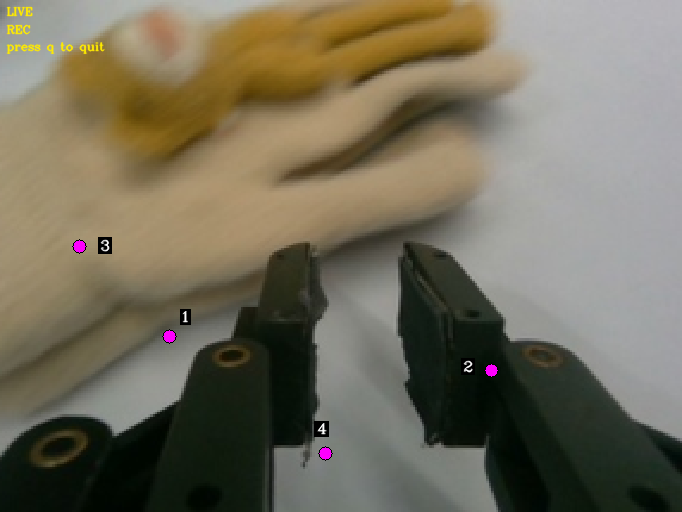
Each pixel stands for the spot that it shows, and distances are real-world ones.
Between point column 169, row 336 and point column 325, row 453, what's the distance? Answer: The 3D distance between point column 169, row 336 and point column 325, row 453 comes to 57 millimetres.
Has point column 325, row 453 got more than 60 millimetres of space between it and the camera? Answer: yes
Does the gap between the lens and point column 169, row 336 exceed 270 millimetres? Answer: no
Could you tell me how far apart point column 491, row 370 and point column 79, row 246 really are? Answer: In the real scene, point column 491, row 370 and point column 79, row 246 are separated by 110 millimetres, point to point.
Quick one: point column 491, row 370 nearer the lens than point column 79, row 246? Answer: yes
